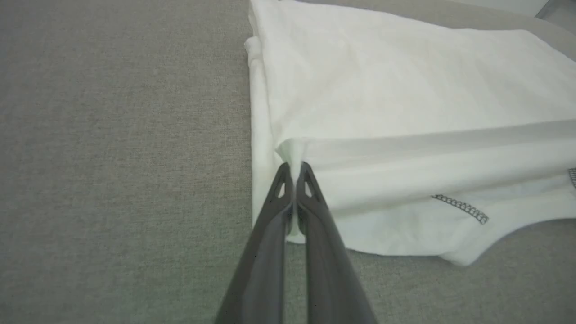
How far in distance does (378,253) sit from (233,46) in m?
0.215

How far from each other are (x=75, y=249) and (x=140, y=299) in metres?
0.047

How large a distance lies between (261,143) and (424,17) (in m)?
0.318

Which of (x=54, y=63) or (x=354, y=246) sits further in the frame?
(x=54, y=63)

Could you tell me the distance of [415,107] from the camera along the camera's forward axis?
183 millimetres

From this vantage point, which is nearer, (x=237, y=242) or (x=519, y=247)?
(x=237, y=242)

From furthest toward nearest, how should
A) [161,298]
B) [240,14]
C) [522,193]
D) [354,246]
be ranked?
[240,14]
[522,193]
[354,246]
[161,298]

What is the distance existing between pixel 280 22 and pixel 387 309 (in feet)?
0.759

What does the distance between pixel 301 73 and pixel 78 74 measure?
188mm

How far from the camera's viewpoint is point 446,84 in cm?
19.9

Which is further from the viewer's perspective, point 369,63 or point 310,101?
point 369,63

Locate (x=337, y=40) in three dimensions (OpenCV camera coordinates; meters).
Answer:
(0.047, -0.105, 0.202)

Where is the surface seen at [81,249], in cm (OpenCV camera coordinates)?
(-11.5, 5.3, 11.9)

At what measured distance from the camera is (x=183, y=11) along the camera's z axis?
244mm

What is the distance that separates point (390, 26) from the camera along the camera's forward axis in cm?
22.1

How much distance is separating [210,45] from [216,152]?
12.2 cm

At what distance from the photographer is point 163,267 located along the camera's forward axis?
0.120 metres

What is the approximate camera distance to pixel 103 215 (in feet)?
0.421

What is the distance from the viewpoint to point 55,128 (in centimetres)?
15.3

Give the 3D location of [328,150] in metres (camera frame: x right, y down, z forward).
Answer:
(0.028, -0.003, 0.148)

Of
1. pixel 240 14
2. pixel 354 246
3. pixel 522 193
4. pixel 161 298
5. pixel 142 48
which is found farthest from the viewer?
pixel 240 14

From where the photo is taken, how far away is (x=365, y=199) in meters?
0.139

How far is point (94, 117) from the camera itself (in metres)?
0.160
